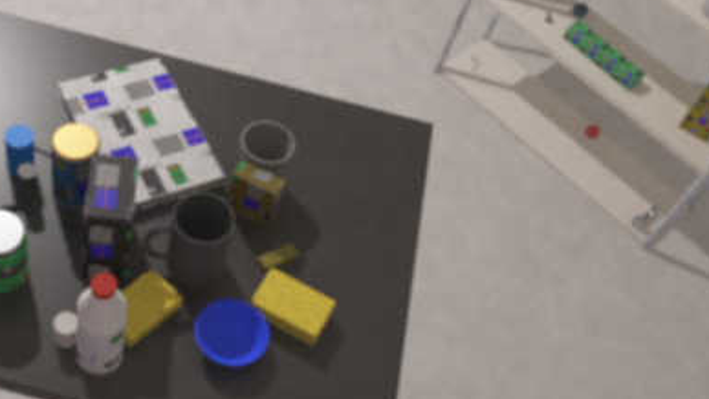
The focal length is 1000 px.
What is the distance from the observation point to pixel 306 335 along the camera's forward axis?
134.1 cm

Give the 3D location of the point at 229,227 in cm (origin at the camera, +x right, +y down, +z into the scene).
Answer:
(-17.0, 3.8, 134.2)

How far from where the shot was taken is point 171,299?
4.323 ft

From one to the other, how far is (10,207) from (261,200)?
1.168 feet

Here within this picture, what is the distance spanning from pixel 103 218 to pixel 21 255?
0.127 m

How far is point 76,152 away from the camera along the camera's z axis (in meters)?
1.305

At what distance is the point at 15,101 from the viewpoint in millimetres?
1483

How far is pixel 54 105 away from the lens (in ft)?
4.910

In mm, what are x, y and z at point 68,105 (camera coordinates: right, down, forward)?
(-434, -144, 1476)

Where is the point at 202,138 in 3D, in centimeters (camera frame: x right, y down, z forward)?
(-23.2, -9.3, 150.0)

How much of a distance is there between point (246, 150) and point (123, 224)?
24.7 cm

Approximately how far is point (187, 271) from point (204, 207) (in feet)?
0.299

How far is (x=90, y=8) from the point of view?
277.5 cm

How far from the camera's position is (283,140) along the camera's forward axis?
1468mm

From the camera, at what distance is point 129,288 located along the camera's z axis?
1312mm

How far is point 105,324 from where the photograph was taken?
1.161 meters
